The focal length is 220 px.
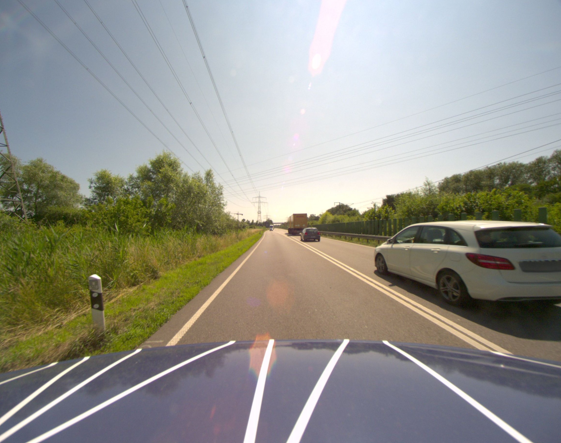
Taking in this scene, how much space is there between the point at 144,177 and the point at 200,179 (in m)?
8.74

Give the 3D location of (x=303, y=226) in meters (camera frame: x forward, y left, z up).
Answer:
(38.95, -3.90, -1.00)

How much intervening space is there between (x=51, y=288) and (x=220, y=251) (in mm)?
11419

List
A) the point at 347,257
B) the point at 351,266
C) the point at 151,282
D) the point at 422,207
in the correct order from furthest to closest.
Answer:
the point at 422,207, the point at 347,257, the point at 351,266, the point at 151,282

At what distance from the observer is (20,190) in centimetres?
2843

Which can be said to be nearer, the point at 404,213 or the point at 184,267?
the point at 184,267

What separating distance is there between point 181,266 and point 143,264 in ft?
8.87

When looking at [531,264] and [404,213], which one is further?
[404,213]

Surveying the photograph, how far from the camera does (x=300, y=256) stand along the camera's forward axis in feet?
39.3

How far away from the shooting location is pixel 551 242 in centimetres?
286

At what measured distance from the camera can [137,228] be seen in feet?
37.6

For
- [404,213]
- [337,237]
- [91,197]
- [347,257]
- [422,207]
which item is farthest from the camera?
[337,237]

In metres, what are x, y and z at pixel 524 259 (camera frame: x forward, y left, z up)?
(3.09, -3.27, -0.52)

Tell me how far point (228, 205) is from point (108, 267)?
906 inches

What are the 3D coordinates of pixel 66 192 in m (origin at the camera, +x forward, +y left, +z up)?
(33.04, 33.27, 4.44)

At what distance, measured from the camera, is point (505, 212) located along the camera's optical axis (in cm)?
1079

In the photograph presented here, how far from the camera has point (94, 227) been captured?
11.7 metres

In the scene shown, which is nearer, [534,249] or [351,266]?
[534,249]

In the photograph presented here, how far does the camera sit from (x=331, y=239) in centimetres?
2566

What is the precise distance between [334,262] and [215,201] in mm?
15381

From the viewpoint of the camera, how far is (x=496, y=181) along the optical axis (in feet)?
167

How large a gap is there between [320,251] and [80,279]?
480 inches

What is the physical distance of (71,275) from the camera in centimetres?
406
